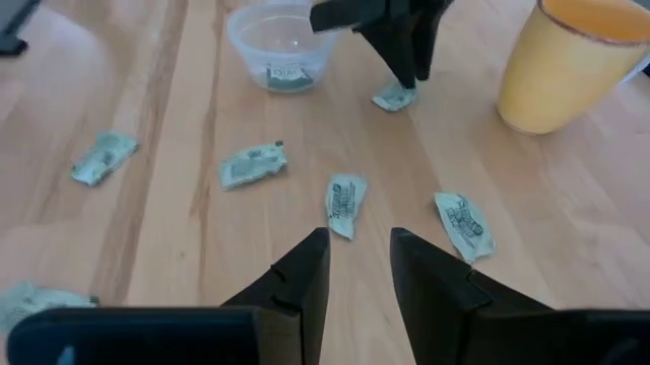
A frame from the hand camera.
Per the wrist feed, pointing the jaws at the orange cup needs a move up.
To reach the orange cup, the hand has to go right.
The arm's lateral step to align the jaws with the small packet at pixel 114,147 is 19.4 centimeters to the left.
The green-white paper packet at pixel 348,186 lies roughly 15.8 centimeters from the fingertips.
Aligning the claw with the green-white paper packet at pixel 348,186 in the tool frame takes 0.6 centimeters to the right and 3.9 centimeters down.
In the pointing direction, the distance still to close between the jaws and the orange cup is 15.6 centimeters.
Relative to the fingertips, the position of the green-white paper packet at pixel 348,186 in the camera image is higher.
